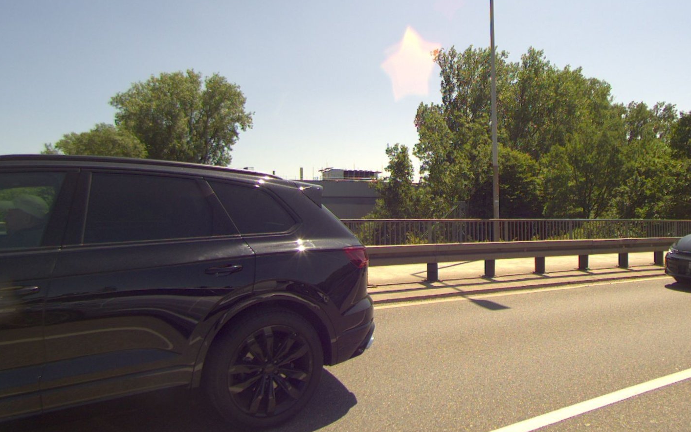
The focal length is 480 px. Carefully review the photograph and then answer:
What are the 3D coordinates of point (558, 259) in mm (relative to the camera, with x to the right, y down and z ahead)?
(5113, 997, 11151)

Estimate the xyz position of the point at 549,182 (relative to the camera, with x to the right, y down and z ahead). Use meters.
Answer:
(18.61, -2.94, 42.25)

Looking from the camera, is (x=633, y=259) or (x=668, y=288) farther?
(x=633, y=259)

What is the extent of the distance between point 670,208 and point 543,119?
3689 cm

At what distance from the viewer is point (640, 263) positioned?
10.4 metres

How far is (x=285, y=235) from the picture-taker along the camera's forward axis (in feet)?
10.9

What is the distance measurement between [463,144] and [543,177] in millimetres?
7831

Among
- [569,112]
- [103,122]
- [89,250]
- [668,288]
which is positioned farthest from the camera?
[103,122]

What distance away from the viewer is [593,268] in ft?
31.6

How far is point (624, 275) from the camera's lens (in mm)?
9283

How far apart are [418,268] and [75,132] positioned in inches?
3313

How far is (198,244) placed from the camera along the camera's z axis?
3098 millimetres

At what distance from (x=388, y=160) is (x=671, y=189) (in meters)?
22.5

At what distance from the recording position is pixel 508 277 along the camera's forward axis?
8655 mm

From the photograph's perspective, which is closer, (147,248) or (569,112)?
(147,248)

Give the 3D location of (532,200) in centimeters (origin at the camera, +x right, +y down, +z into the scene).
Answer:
(1873, -143, 4658)

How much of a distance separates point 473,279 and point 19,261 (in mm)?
6918

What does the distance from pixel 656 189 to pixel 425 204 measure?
1869 centimetres

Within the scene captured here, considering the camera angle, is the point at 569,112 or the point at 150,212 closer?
the point at 150,212

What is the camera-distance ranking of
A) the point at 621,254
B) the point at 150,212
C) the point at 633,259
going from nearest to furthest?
the point at 150,212 → the point at 633,259 → the point at 621,254

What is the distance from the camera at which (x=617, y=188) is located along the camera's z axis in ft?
136

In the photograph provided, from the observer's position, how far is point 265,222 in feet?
11.1

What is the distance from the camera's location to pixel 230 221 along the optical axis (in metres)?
4.63
